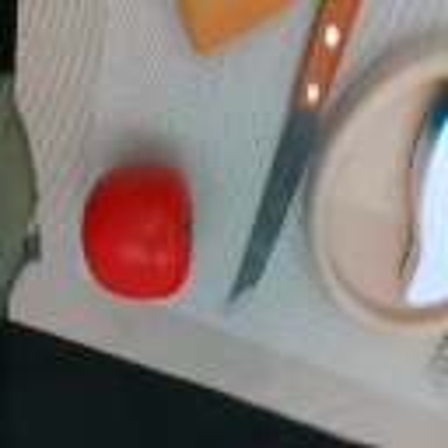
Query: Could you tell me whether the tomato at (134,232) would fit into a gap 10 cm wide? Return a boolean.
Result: True
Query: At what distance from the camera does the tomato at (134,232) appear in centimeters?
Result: 22 cm.
